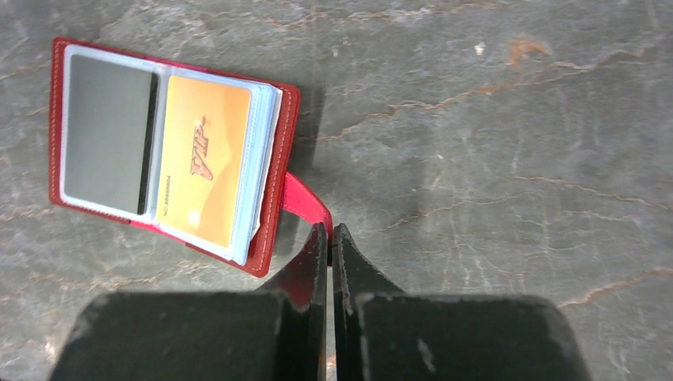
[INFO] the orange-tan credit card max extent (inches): 3
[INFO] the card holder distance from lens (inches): 7
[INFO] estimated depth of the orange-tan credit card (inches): 7
